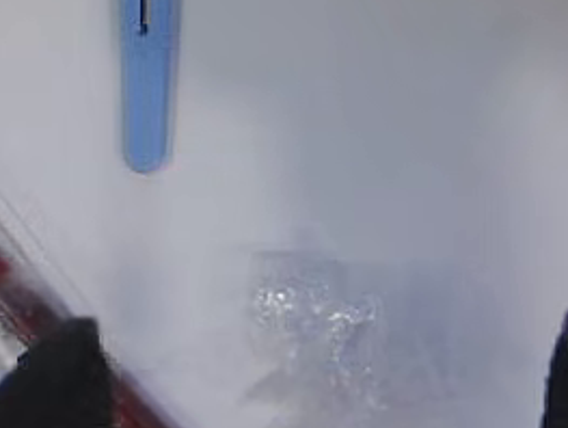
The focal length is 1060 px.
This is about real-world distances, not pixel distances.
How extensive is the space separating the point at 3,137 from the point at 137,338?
0.084 m

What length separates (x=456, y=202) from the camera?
37.4 centimetres

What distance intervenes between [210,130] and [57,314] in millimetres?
81

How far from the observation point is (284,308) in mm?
373

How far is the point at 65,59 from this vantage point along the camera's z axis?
0.375 metres

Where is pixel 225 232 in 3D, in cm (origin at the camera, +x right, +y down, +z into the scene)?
(-2.0, 0.6, 37.4)

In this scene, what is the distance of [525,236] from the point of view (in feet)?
1.228

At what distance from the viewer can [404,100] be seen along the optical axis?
37.5 centimetres

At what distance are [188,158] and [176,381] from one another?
0.251 ft

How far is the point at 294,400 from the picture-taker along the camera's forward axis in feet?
1.222

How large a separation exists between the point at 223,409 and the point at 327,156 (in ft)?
0.308

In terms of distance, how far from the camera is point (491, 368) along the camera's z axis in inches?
14.69

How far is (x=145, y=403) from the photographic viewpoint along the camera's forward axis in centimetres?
37.2

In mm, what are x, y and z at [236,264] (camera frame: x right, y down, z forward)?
(-16, 18, 374)
